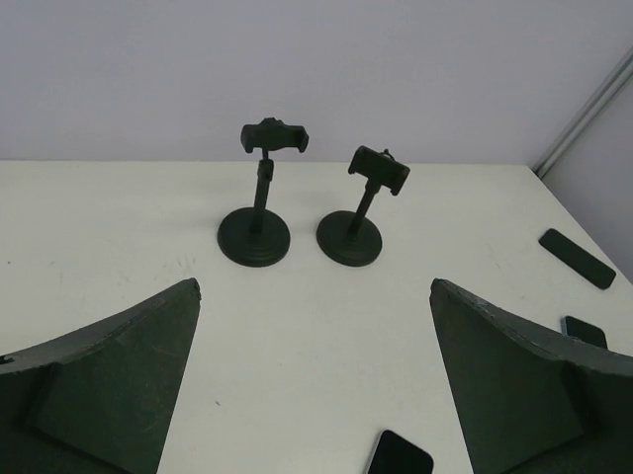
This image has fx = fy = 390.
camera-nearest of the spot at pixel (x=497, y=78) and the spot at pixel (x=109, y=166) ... the spot at pixel (x=109, y=166)
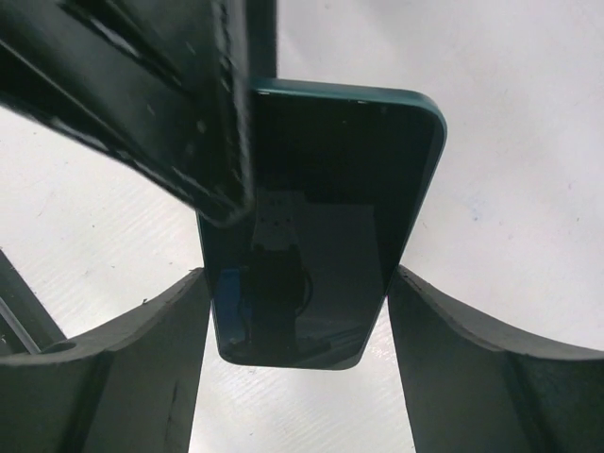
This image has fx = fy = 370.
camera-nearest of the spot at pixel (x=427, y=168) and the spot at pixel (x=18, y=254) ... the spot at pixel (x=427, y=168)
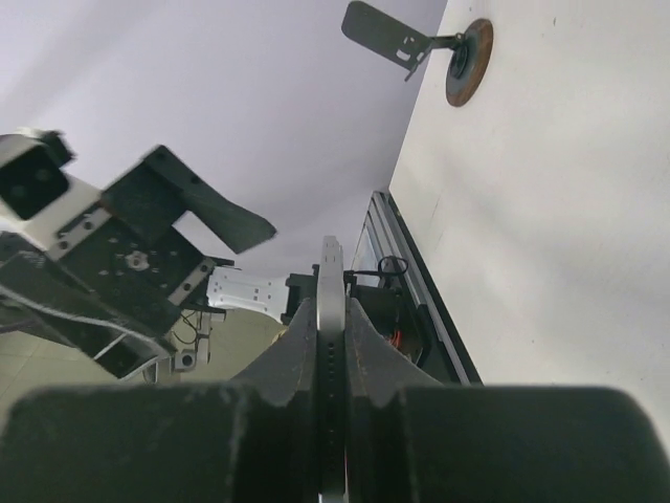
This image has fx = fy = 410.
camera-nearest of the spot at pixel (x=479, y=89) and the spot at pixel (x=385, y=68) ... the spot at pixel (x=479, y=89)
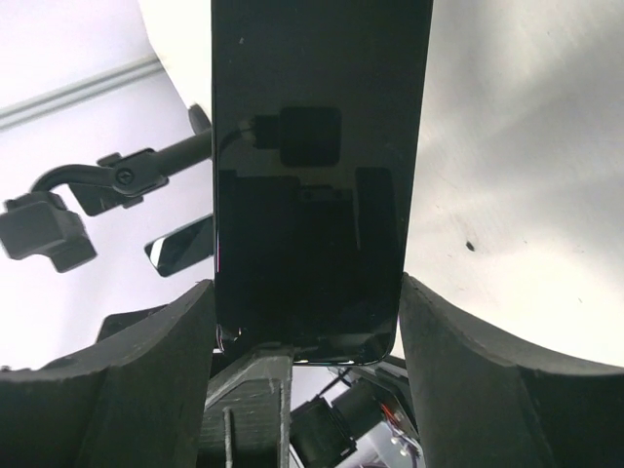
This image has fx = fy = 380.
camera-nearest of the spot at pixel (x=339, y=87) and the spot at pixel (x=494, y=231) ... the spot at pixel (x=339, y=87)
